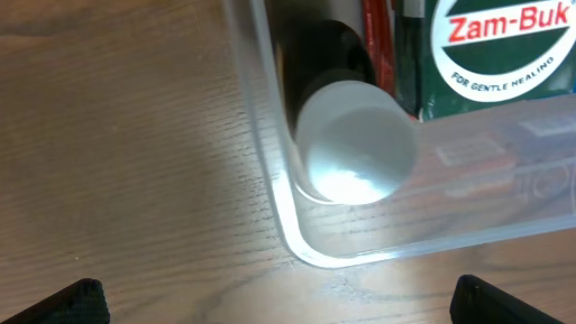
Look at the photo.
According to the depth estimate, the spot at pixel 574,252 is 27.8 centimetres from the camera.
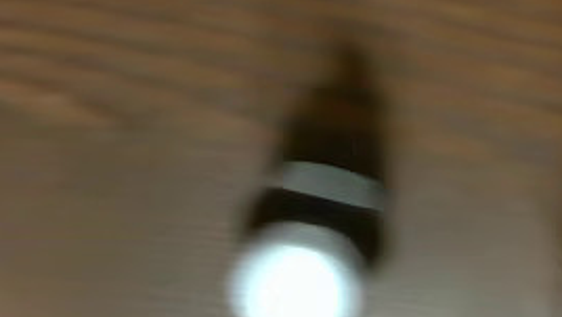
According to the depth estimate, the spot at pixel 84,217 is 30.9 centimetres from the camera.
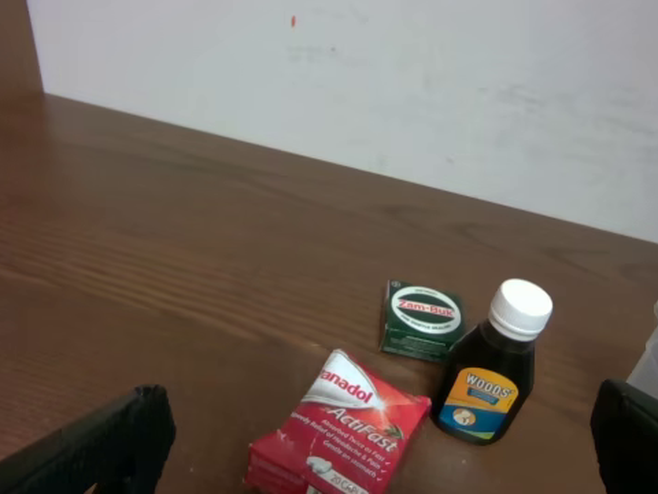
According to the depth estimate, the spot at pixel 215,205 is 48.7 centimetres from the camera.
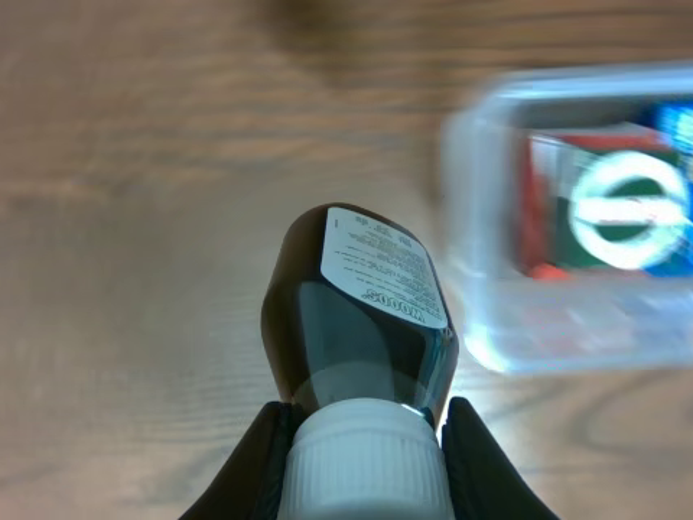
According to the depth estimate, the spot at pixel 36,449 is 32.9 centimetres from the camera.
